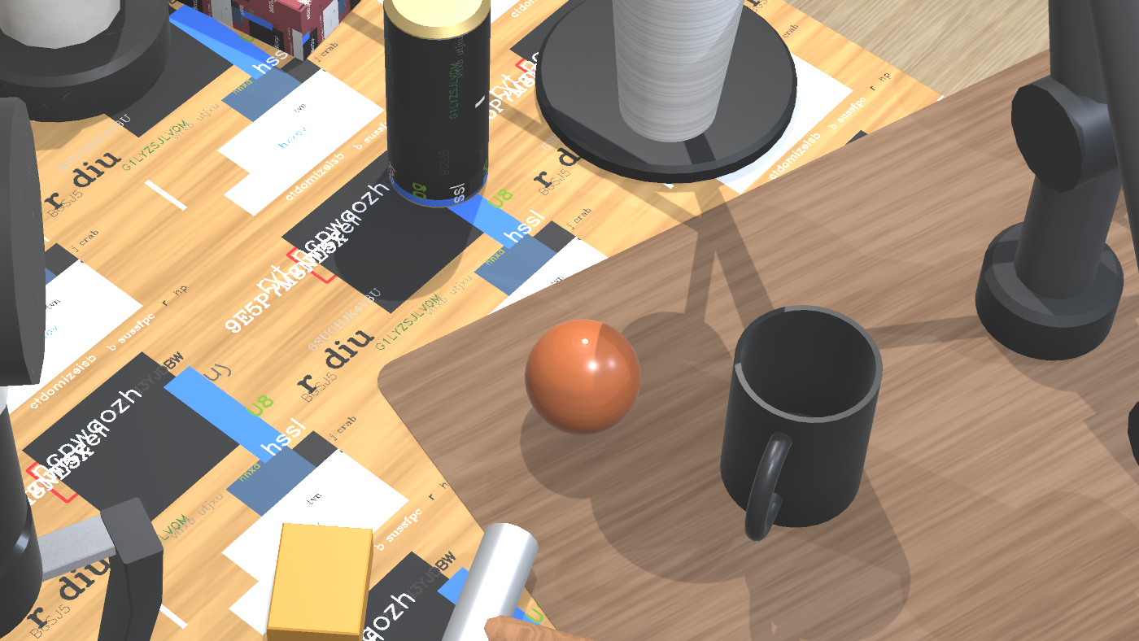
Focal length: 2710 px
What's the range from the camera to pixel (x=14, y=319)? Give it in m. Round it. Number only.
0.8
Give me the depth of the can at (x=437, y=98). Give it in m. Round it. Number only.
1.4
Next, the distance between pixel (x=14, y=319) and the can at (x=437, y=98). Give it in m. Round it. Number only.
0.6
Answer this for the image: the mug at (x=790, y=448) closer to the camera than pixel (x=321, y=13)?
yep
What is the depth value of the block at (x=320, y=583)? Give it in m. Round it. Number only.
1.2
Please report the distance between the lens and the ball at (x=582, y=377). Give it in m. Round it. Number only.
1.3
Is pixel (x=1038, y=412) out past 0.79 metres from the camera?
yep
